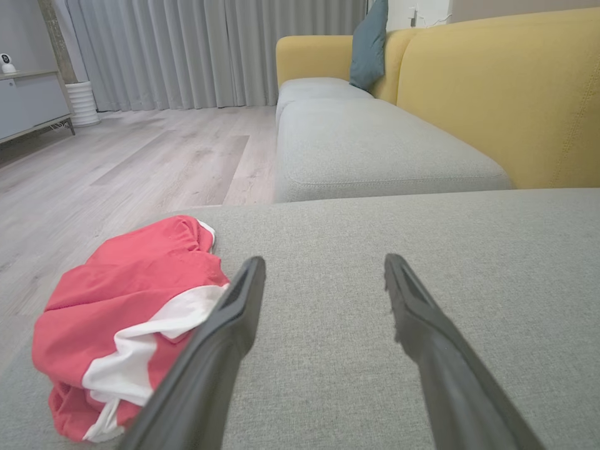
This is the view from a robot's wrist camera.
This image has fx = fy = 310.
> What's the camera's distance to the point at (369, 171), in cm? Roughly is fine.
68
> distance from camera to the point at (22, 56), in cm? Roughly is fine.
255
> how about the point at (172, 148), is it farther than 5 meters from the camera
no
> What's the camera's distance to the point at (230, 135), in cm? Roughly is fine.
244
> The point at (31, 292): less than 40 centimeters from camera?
no
